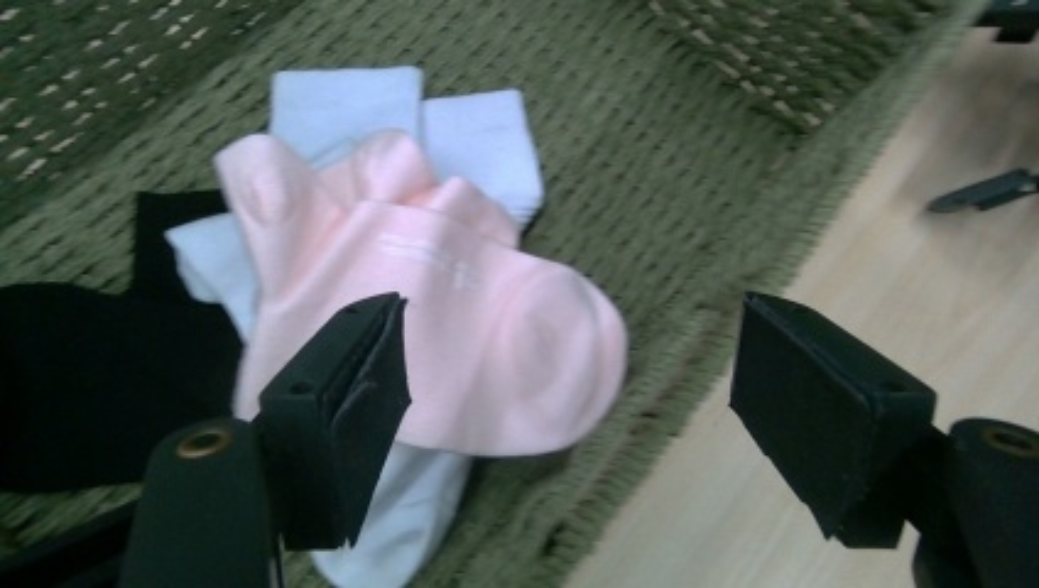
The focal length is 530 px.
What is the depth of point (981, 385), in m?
0.270
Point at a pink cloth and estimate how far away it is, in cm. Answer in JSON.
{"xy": [513, 324], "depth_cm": 19.4}
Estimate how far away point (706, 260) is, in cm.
26.0
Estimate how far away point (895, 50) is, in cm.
21.4
